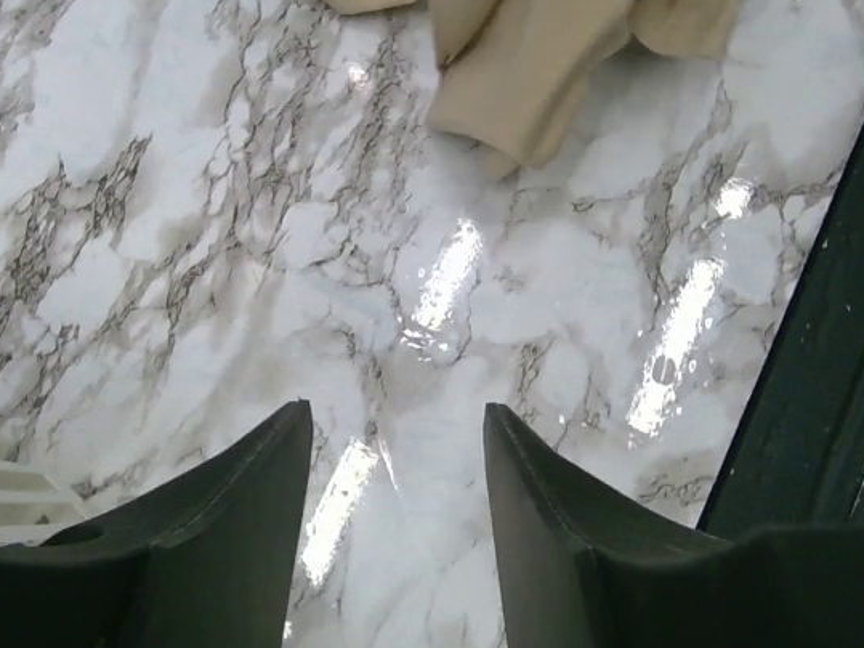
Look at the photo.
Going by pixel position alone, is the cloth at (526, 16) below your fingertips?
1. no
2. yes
1. no
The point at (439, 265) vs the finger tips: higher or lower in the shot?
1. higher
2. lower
1. higher
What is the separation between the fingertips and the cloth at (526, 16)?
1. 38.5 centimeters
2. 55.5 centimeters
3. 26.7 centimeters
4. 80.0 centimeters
3. 26.7 centimeters
